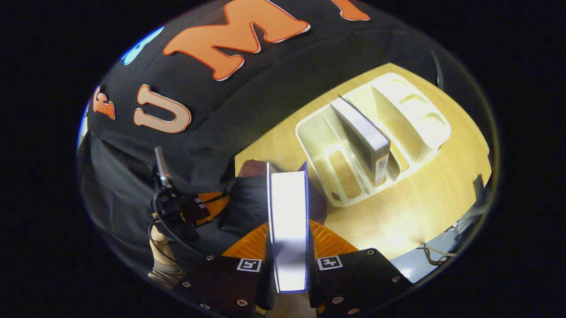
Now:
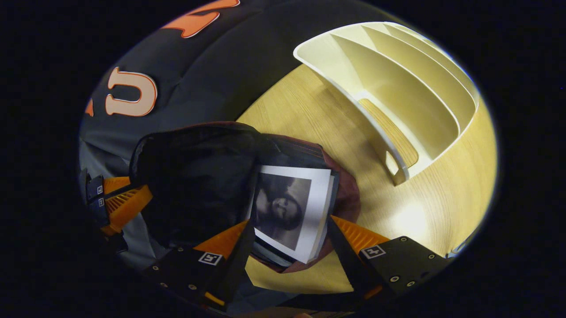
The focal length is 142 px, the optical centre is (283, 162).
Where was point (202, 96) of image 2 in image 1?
[226, 128]
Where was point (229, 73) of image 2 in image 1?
[249, 114]
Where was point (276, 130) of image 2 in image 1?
[279, 161]
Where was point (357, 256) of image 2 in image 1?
on the gripper
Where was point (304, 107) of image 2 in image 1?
[300, 149]
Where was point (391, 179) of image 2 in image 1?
[344, 202]
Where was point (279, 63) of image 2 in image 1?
[286, 108]
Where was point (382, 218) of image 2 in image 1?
[337, 223]
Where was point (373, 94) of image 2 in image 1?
[345, 147]
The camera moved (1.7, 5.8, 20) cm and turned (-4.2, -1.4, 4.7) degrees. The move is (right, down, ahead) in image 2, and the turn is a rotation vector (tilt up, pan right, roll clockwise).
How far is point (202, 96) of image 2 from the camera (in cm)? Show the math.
Same point in image 1: (226, 128)
Lens distortion: too large to triangulate
Depth by eye ≈ 37.2 cm
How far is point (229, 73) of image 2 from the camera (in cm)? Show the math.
Same point in image 1: (249, 114)
Lens distortion: too large to triangulate
Depth by eye ≈ 33.0 cm
